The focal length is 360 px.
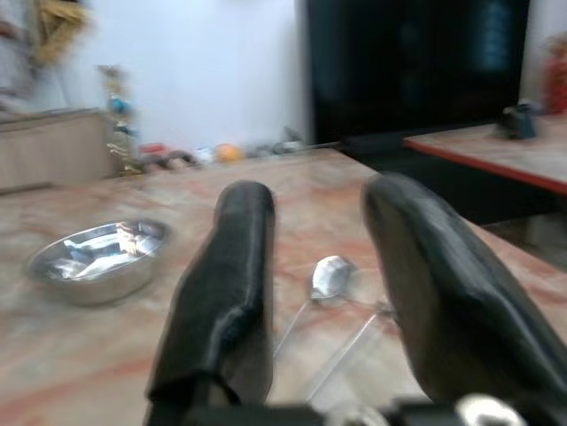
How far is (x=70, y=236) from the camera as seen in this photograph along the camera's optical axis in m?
0.395

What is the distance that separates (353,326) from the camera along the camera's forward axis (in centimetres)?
28.2

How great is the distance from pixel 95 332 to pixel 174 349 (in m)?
0.284

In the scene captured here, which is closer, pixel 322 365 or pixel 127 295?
pixel 322 365

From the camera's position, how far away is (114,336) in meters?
0.294

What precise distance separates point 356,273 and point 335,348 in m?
0.114

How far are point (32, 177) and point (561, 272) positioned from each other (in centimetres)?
113.9

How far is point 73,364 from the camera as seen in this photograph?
265mm

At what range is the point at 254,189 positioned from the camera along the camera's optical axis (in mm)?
93

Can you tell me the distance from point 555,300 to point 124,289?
15.37 inches

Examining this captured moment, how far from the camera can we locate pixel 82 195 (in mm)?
793

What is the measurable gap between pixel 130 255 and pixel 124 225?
0.035 metres

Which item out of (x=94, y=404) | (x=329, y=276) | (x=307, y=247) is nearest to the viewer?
(x=94, y=404)

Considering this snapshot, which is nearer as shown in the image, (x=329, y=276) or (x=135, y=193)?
(x=329, y=276)

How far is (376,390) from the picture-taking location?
217mm

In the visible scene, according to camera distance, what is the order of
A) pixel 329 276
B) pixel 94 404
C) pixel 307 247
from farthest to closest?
pixel 307 247 > pixel 329 276 > pixel 94 404

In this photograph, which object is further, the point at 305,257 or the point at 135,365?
the point at 305,257

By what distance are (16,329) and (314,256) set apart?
29.3 centimetres

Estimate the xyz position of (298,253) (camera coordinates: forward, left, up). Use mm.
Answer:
(416, -16, -50)

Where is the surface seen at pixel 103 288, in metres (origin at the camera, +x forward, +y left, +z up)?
(0.332, 0.171, -0.074)

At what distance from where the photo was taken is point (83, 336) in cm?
29.7

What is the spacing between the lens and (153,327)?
0.986ft

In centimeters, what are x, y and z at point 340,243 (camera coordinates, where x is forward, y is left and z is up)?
(43.1, -6.8, -4.0)
